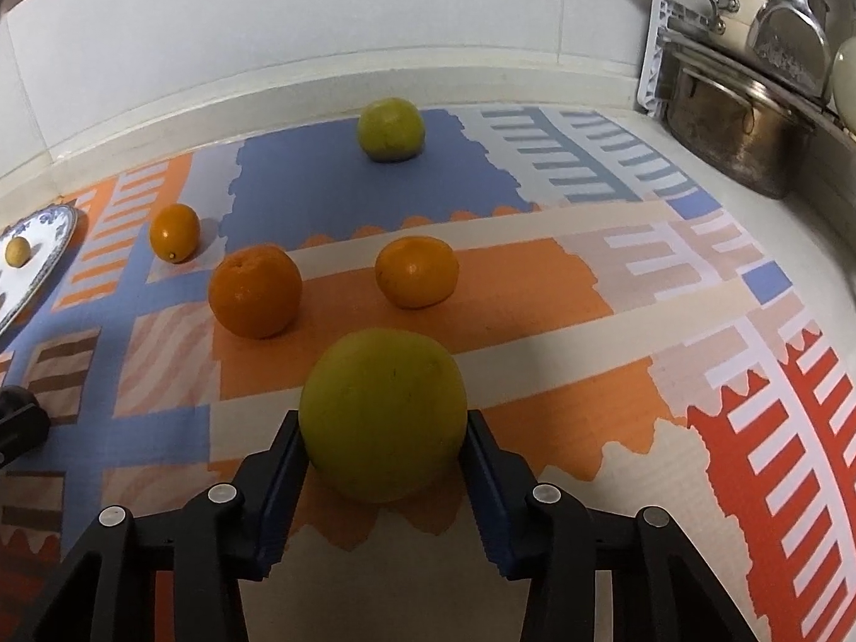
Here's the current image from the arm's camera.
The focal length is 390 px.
If this were one lens of a stereo pair, which would show the smaller disparity between left and right images: the large yellow-green fruit at (382, 400) or the green fruit at (389, 129)?
Answer: the green fruit
Suppose the green fruit at (389, 129) and the large yellow-green fruit at (382, 400) were aligned directly in front of the lens, one behind the other. Which would be hidden, the green fruit at (389, 129) or the large yellow-green fruit at (382, 400)?
Answer: the green fruit
